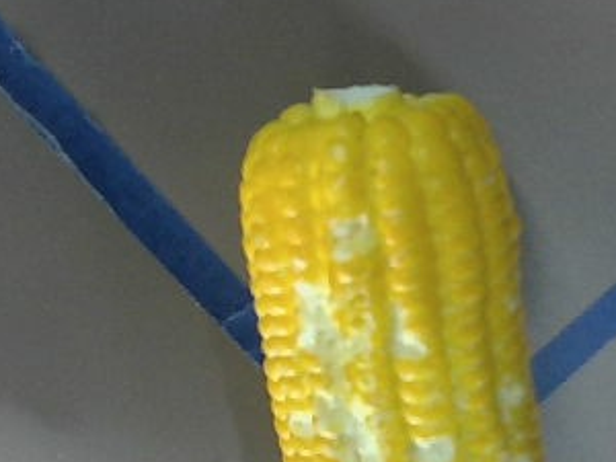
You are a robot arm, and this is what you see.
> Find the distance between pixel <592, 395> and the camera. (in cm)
Around 23.7 cm.
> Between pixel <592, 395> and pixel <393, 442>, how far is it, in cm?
It's about 8.4 cm.
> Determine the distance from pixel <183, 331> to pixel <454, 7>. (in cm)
Around 9.4 cm.
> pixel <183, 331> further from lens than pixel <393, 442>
yes
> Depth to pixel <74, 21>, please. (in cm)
About 19.8 cm.
